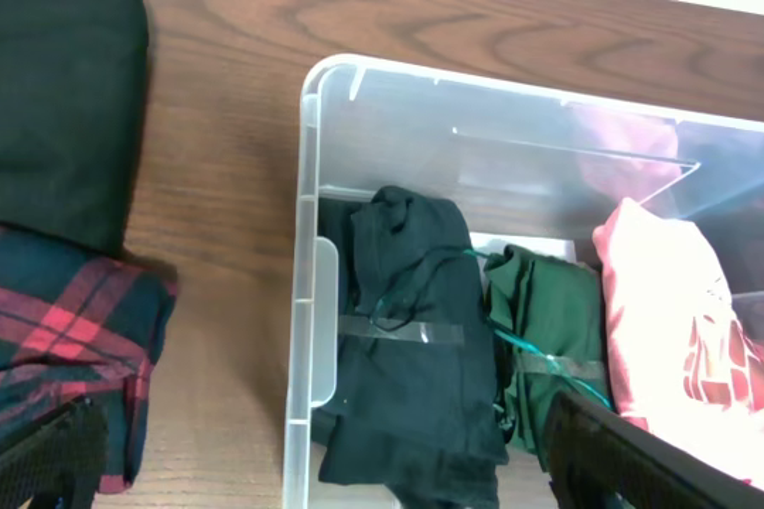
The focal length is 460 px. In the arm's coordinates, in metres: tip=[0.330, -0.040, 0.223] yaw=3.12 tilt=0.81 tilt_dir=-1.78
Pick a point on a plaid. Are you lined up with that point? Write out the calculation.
Plaid: pixel (12, 324)
Going straight down, the gripper lands at: (246, 413)
Offset right in the picture ~ -0.136 m
Offset up in the picture ~ 0.045 m
Picture right, in the arm's axes = (cos(yaw), sin(yaw)) = (cos(3.12), sin(3.12)) = (-1.000, 0.022)
Picture up, in the arm's axes = (-sin(yaw), cos(yaw)) = (-0.022, -1.000)
Move = offset right * picture right + offset up * picture up = -0.136 * (-1.000, 0.022) + 0.045 * (-0.022, -1.000) = (0.135, -0.048) m
Goal = tip + move = (0.330, -0.040) + (0.135, -0.048) = (0.465, -0.088) m
Distance to move = sqrt(0.135**2 + (-0.048)**2) = 0.143 m
Lined up (within 0.02 m)? 0.143 >= 0.02, so no
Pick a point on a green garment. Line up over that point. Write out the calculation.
Green garment: pixel (546, 304)
Going straight down, the gripper lands at: (246, 413)
Offset right in the picture ~ 0.190 m
Offset up in the picture ~ 0.070 m
Picture right, in the arm's axes = (cos(yaw), sin(yaw)) = (cos(3.12), sin(3.12)) = (-1.000, 0.022)
Picture up, in the arm's axes = (-sin(yaw), cos(yaw)) = (-0.022, -1.000)
Move = offset right * picture right + offset up * picture up = 0.190 * (-1.000, 0.022) + 0.070 * (-0.022, -1.000) = (-0.192, -0.066) m
Goal = tip + move = (0.330, -0.040) + (-0.192, -0.066) = (0.138, -0.106) m
Distance to move = sqrt((-0.192)**2 + (-0.066)**2) = 0.203 m
Lined up before moving (within 0.02 m)? 0.203 >= 0.02, so no
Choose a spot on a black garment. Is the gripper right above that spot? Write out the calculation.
Black garment: pixel (3, 79)
Going straight down, the gripper lands at: (246, 413)
Offset right in the picture ~ -0.173 m
Offset up in the picture ~ 0.203 m
Picture right, in the arm's axes = (cos(yaw), sin(yaw)) = (cos(3.12), sin(3.12)) = (-1.000, 0.022)
Picture up, in the arm's axes = (-sin(yaw), cos(yaw)) = (-0.022, -1.000)
Move = offset right * picture right + offset up * picture up = -0.173 * (-1.000, 0.022) + 0.203 * (-0.022, -1.000) = (0.169, -0.207) m
Goal = tip + move = (0.330, -0.040) + (0.169, -0.207) = (0.499, -0.247) m
Distance to move = sqrt(0.169**2 + (-0.207)**2) = 0.267 m
Lined up (within 0.02 m)? 0.267 >= 0.02, so no
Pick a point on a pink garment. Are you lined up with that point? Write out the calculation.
Pink garment: pixel (685, 359)
Going straight down, the gripper lands at: (246, 413)
Offset right in the picture ~ 0.283 m
Offset up in the picture ~ 0.036 m
Picture right, in the arm's axes = (cos(yaw), sin(yaw)) = (cos(3.12), sin(3.12)) = (-1.000, 0.022)
Picture up, in the arm's axes = (-sin(yaw), cos(yaw)) = (-0.022, -1.000)
Move = offset right * picture right + offset up * picture up = 0.283 * (-1.000, 0.022) + 0.036 * (-0.022, -1.000) = (-0.284, -0.030) m
Goal = tip + move = (0.330, -0.040) + (-0.284, -0.030) = (0.046, -0.070) m
Distance to move = sqrt((-0.284)**2 + (-0.030)**2) = 0.286 m
Lined up (within 0.02 m)? 0.286 >= 0.02, so no
